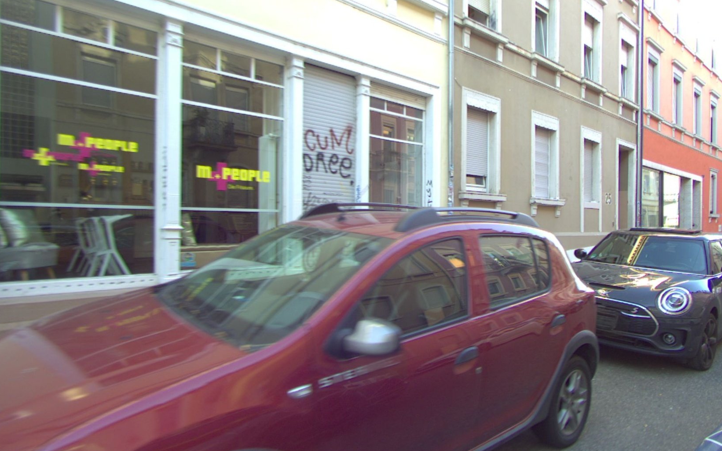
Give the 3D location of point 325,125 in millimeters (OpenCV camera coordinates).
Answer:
(-533, -1468, 6620)

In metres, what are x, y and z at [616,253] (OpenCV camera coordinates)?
(4.03, 0.43, 6.83)

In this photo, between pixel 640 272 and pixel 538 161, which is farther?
pixel 538 161

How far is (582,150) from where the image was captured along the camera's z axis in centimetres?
1155

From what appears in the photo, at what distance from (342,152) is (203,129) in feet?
15.7

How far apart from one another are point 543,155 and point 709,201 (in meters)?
14.4

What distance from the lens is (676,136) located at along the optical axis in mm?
16485

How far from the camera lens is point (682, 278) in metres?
4.74

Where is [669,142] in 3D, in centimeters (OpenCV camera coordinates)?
(1148, -298, 1603)

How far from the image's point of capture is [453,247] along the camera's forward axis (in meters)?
2.50

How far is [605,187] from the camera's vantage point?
40.8 feet

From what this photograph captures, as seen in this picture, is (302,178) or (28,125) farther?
(28,125)

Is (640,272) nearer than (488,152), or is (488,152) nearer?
(640,272)

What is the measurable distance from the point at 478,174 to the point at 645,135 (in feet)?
27.4

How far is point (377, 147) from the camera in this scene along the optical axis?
30.9 ft

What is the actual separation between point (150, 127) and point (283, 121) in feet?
20.3

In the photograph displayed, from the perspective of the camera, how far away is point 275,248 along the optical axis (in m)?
2.53

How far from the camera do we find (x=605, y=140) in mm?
12385

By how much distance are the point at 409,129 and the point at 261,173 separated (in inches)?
140

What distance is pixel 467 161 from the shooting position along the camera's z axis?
849cm

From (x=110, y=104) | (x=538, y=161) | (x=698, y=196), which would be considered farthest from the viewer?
(x=698, y=196)

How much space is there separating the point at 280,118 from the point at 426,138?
297 cm

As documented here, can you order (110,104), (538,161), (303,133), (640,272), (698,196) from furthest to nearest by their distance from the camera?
(698,196) → (538,161) → (110,104) → (303,133) → (640,272)
